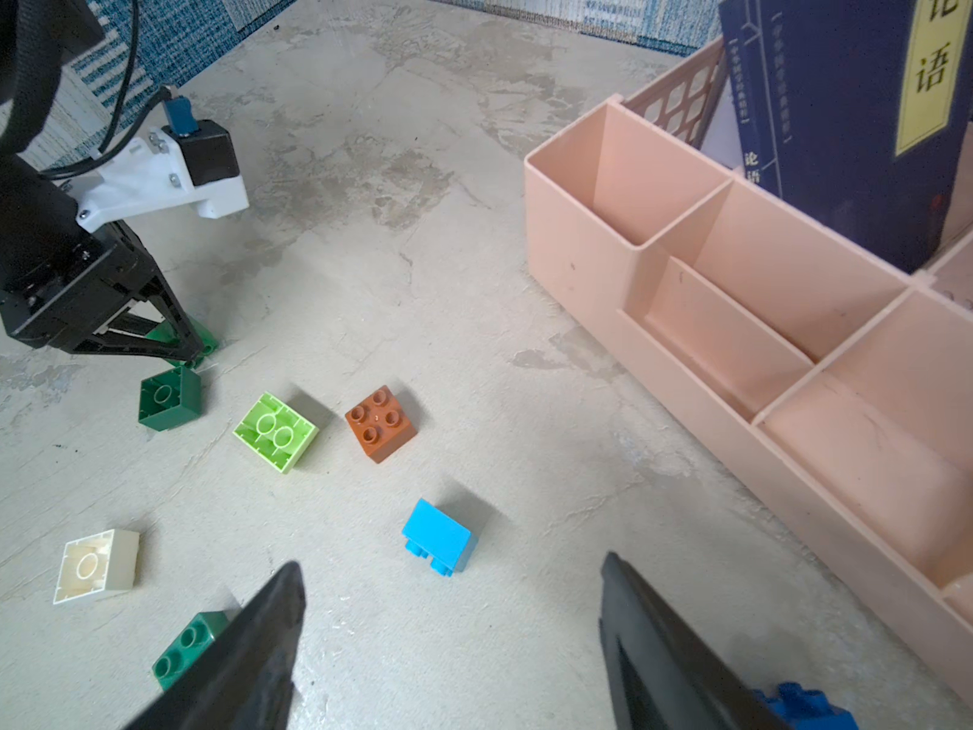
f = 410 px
<question>Comparing the lime brick at 275,431 with the brown brick at 379,423, which one lies farther from the fingertips of the gripper?</question>
<answer>The lime brick.</answer>
<question>In this shot, which object is farther from the gripper's fingertips, the blue brick at 437,537 or the cream brick at 95,566?</question>
<answer>The cream brick.</answer>
<question>To place the small dark green brick at 169,399 at the blue brick at 437,537, would a person move it down or up in the picture?</question>
<answer>Down.</answer>
<question>To reach the small dark green brick at 169,399, does the blue brick at 437,537 need to go left or right, judging by the image?</question>
<answer>Left.</answer>
<question>do the fingertips overshoot the small dark green brick at 169,399 when the gripper goes 10 cm forward? Answer yes or no.</question>
<answer>No.</answer>
